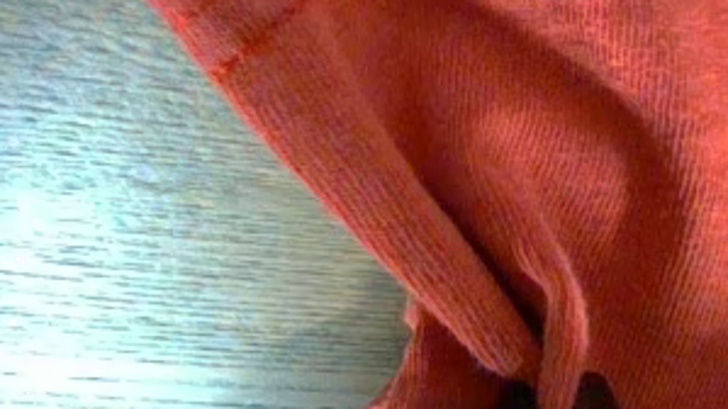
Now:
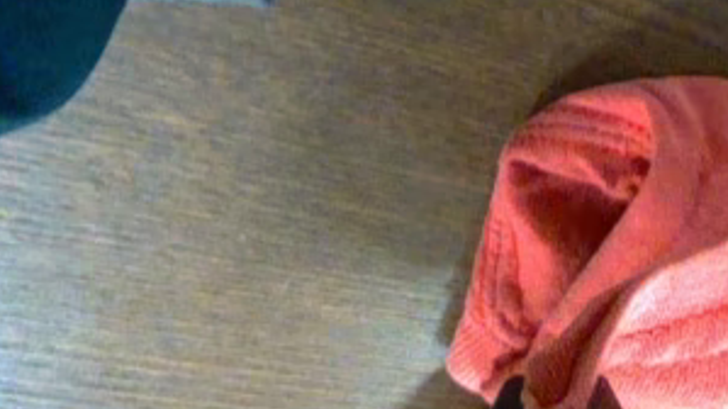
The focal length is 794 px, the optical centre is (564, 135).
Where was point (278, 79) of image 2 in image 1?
out of view
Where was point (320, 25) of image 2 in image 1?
out of view
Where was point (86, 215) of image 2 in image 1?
out of view
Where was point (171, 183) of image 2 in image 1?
[57, 44]
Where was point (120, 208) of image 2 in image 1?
[18, 75]
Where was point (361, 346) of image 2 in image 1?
[313, 210]
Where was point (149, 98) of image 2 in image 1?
out of view
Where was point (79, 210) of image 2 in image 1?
out of view
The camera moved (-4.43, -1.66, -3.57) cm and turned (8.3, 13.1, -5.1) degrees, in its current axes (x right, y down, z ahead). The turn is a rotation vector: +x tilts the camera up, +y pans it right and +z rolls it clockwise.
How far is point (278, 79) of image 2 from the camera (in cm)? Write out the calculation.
In image 1: out of view, so can't triangulate
Depth by eye ≈ 15.2 cm
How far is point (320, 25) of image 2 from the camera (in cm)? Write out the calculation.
In image 1: out of view, so can't triangulate
Depth by eye ≈ 14.9 cm
